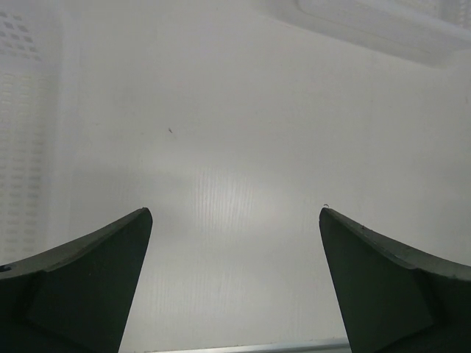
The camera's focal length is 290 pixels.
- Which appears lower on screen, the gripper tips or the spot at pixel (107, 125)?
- the gripper tips
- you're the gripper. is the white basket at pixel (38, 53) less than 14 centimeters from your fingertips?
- no
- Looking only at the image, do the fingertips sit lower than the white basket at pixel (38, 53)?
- yes
